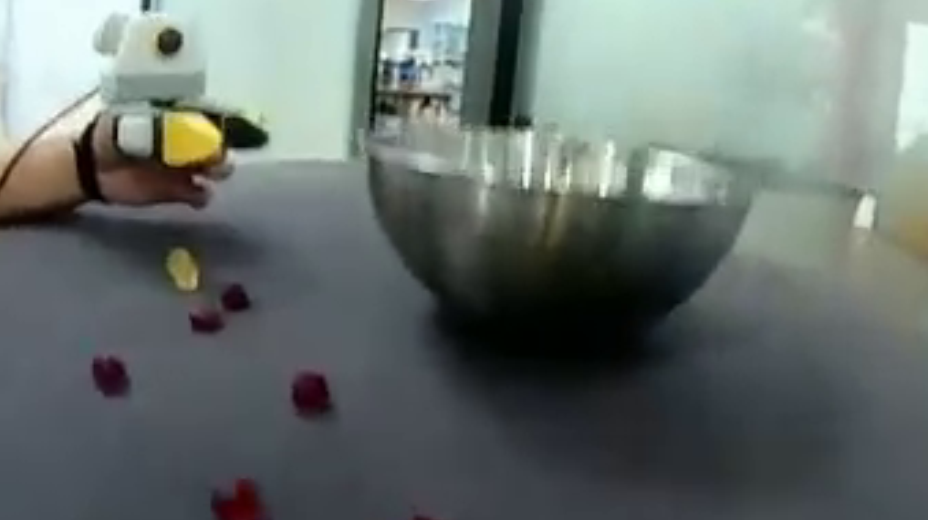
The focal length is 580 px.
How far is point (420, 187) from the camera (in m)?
0.223
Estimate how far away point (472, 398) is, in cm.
23.0
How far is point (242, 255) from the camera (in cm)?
36.6
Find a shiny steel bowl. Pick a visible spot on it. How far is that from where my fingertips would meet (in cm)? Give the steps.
Where the fingertips would meet: at (528, 511), depth ≈ 12.8 cm
Shiny steel bowl: at (568, 228), depth ≈ 20.7 cm
Ahead = object depth − fingertip depth = 20.7 − 12.8 = 7.9 cm
Right of the fingertips ≈ 2.0 cm
Down from the fingertips ≈ -7.2 cm
Straight-line distance = √(ahead² + right² + down²) = √(7.9² + 2.0² + (-7.2)²) = 10.9 cm
